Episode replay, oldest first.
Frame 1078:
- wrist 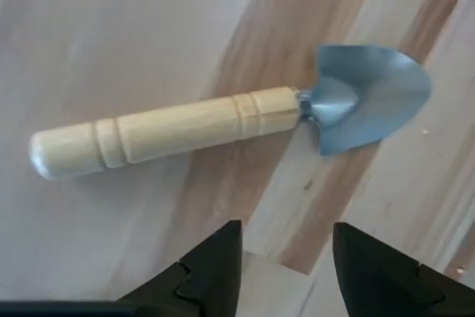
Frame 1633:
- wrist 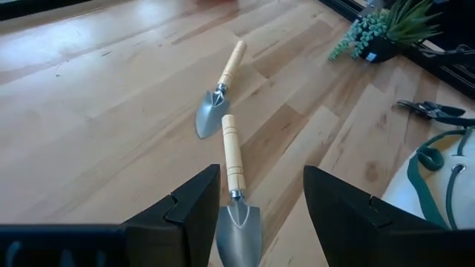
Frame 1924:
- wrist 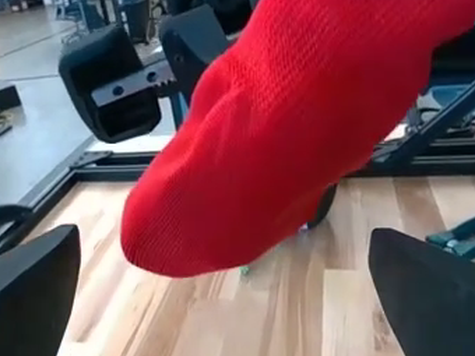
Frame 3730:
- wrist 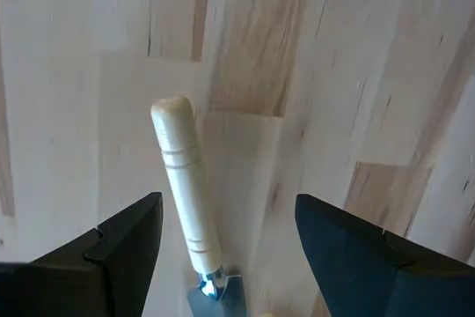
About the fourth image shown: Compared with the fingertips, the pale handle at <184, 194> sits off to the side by two centimetres to the left.
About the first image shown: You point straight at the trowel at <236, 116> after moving two centimetres to the left and four centimetres up.
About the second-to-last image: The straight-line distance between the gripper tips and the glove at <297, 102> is four centimetres.
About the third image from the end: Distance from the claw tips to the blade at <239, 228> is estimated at fourteen centimetres.
